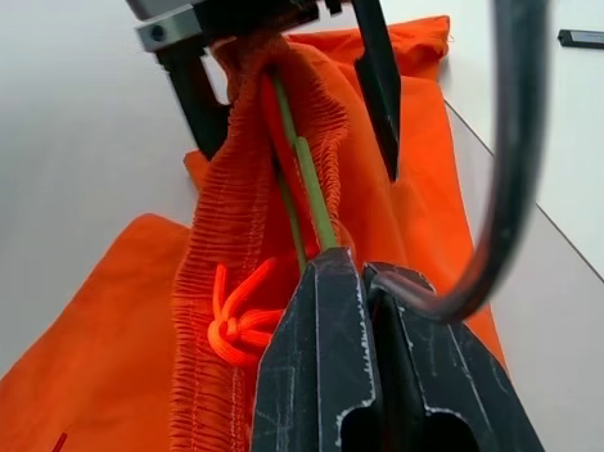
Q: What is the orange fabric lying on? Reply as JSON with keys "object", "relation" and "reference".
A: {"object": "orange fabric", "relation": "on", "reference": "pale surface"}
Q: What is the depth value of the point at (267, 34)? No need to be exact.
A: 19 cm.
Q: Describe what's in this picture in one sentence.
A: A close-up of bright orange fabric with a gathered, stitched band and a knotted orange cord, lying on a pale surface with dark gripper parts and a greenish strip around it.
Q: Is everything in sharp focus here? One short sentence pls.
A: No, the curved dark metal piece on the right is blurry.
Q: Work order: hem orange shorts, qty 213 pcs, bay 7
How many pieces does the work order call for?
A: The work order calls for 213 pcs.
